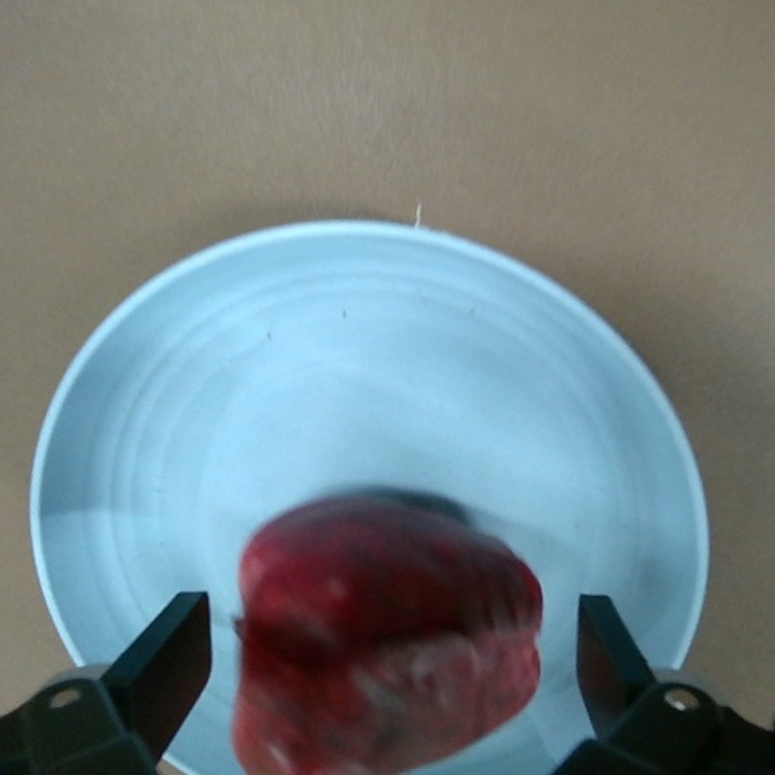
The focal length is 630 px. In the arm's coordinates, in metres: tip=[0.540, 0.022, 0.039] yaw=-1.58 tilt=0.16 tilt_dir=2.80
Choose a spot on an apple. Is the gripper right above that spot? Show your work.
Apple: at (388, 640)
Going straight down, the gripper lands at: (393, 631)
Offset right in the image ~ 0.002 m
Offset up in the image ~ 0.014 m
Image right, in the arm's axes = (cos(yaw), sin(yaw)) = (cos(-1.58), sin(-1.58)) = (-0.009, -1.000)
Image up, in the arm's axes = (-sin(yaw), cos(yaw)) = (1.000, -0.009)
Move = offset right * image right + offset up * image up = 0.002 * (-0.009, -1.000) + 0.014 * (1.000, -0.009) = (0.014, -0.002) m
Goal = tip + move = (0.540, 0.022) + (0.014, -0.002) = (0.554, 0.020) m
Length of the move = sqrt(0.014**2 + (-0.002)**2) = 0.014 m
Lined up (within 0.02 m)? 0.014 < 0.02, so yes
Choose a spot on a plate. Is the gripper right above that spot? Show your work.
Plate: at (364, 372)
Going straight down, the gripper lands at: (393, 631)
Offset right in the image ~ -0.012 m
Offset up in the image ~ 0.062 m
Image right, in the arm's axes = (cos(yaw), sin(yaw)) = (cos(-1.58), sin(-1.58)) = (-0.009, -1.000)
Image up, in the arm's axes = (-sin(yaw), cos(yaw)) = (1.000, -0.009)
Move = offset right * image right + offset up * image up = -0.012 * (-0.009, -1.000) + 0.062 * (1.000, -0.009) = (0.062, 0.011) m
Goal = tip + move = (0.540, 0.022) + (0.062, 0.011) = (0.602, 0.033) m
Length of the move = sqrt(0.062**2 + 0.011**2) = 0.063 m
Lined up (within 0.02 m)? 0.063 >= 0.02, so no
